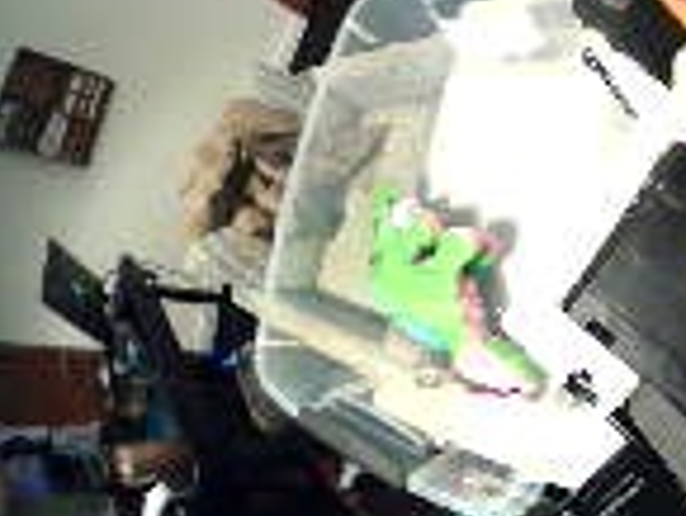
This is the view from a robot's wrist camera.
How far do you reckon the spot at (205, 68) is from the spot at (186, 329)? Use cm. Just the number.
176.4

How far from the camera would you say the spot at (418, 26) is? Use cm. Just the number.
37.2

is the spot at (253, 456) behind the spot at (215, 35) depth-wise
No.

